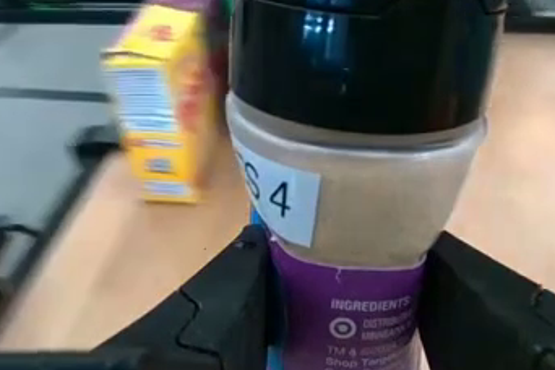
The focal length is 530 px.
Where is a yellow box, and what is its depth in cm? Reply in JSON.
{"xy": [156, 62], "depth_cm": 31.8}
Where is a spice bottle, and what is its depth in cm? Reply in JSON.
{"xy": [361, 46], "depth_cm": 6.8}
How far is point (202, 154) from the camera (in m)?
0.394
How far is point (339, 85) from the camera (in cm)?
7.1
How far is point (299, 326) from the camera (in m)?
0.088
